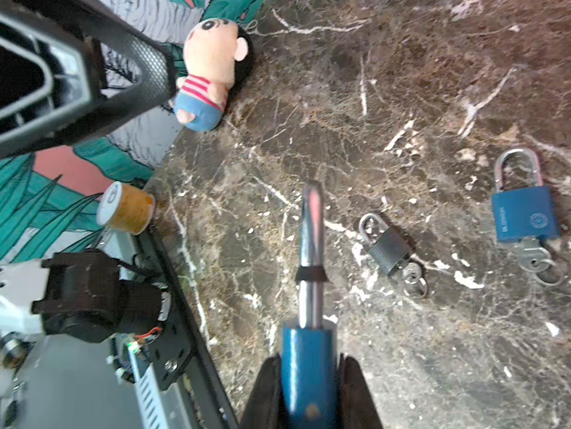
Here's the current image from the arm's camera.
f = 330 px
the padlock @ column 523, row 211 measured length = 73 mm
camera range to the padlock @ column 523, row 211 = 238 mm
